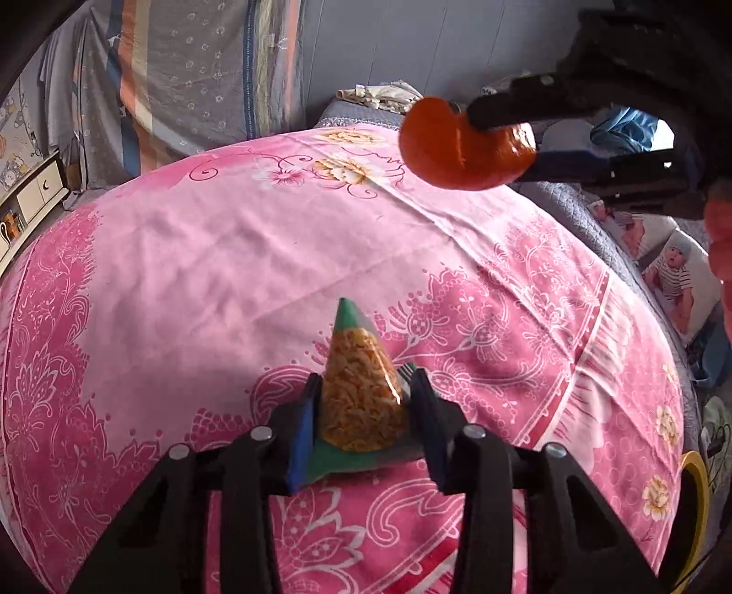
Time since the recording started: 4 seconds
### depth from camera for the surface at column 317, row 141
about 36.3 cm

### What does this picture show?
A black gripper holds a green and clear packet of small golden-brown pieces over a pink floral cloth, while another gripper at the upper right holds an orange fruit.

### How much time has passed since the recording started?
4 seconds have passed since the recording started.

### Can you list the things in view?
There are two black grippers, a packet with small golden-brown pieces inside, an orange fruit, a pink floral cloth, a striped grey curtain and a cushion with a baby's picture on it.

